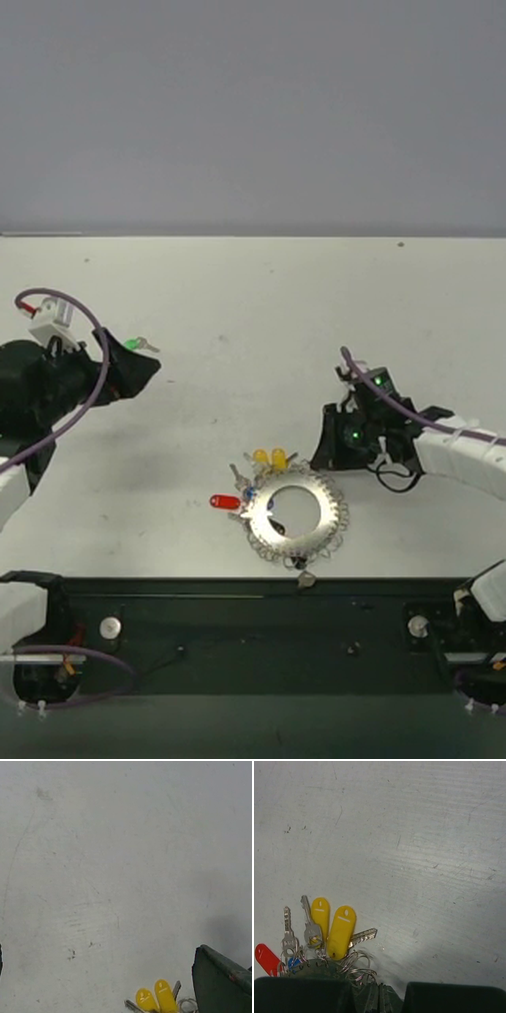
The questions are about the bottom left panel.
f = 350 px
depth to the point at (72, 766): 42 centimetres
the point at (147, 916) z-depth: 43 centimetres
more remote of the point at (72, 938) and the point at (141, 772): the point at (141, 772)
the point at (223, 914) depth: 53 centimetres
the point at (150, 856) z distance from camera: 46 centimetres
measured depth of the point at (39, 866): 35 centimetres
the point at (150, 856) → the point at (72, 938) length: 17 centimetres
